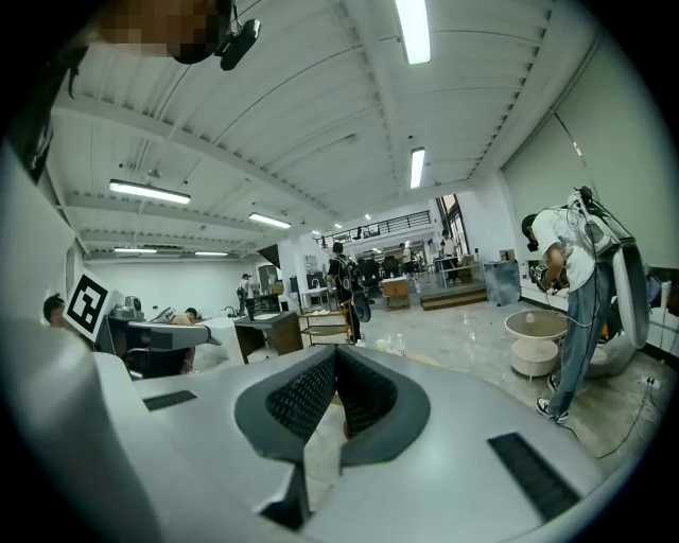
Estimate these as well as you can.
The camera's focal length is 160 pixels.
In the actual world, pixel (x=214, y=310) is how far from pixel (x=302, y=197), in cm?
roughly 488.2 centimetres
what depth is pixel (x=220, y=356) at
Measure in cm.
roughly 229.8 centimetres
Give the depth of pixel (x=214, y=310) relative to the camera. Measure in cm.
roughly 466.8 centimetres
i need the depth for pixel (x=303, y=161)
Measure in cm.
roughly 210.8 centimetres
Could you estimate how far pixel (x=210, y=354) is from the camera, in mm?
roughly 2381 millimetres
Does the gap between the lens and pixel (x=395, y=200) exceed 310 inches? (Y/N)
N
